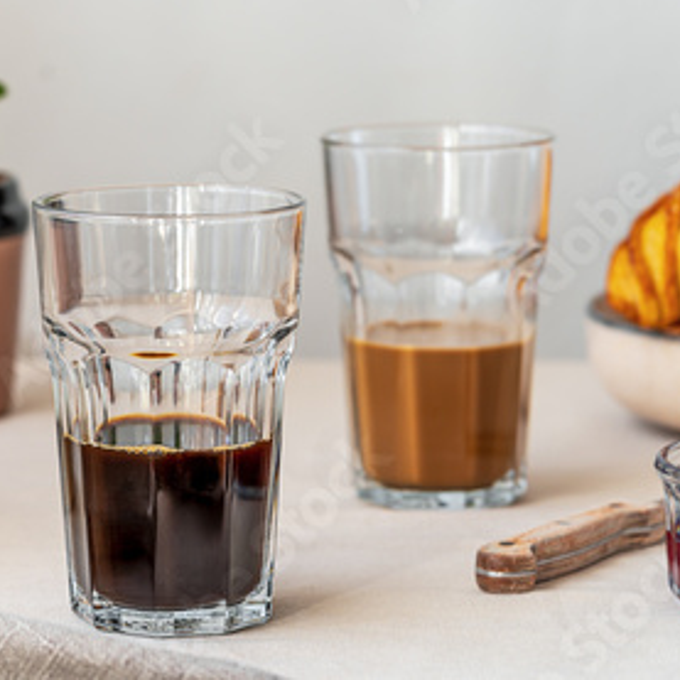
the ribbed glass tumbler at <168, 398> depth estimate	80.2 cm
the glass of coffee with milk real width	7.1 cm
the glass of coffee with milk len	14.2 cm
the ribbed glass tumbler at <168, 398> size along longest axis	14.0 cm
the ribbed glass tumbler at <168, 398> est. width	7.1 cm
sensor-to-wooden spreader knife distance	85.3 cm
